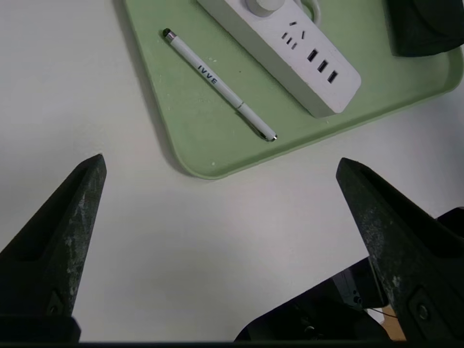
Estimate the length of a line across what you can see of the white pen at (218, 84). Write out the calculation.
Physical span ≈ 13.9 cm
Endpoints: (164, 30), (274, 139)
Span in pixels = √((274 − 164)² + (139 − 30)²) = 155 px
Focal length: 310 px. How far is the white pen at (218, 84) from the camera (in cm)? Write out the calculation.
Distance = focal length × physical span / span in pixels = 310 × 13.9 / 155 = 27.8 cm
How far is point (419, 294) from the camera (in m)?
0.078
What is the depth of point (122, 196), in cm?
26.1
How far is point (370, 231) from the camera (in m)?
0.100
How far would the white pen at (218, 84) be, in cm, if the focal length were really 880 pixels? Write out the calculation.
Distance = focal length × physical span / span in pixels = 880 × 13.9 / 155 = 78.9 cm
